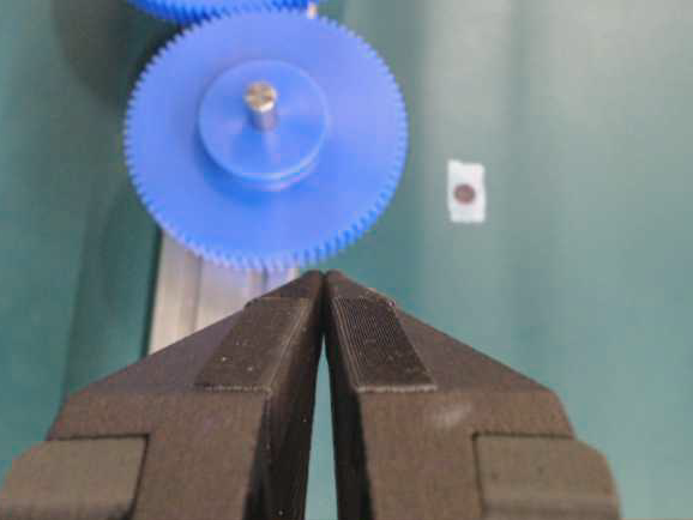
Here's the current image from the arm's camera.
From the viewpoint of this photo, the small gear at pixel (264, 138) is 32.0 cm away.
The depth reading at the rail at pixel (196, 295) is 34.6 cm.
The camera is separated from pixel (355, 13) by 41.5 cm.
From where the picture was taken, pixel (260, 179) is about 31.7 cm away.
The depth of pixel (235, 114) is 32.4 cm.
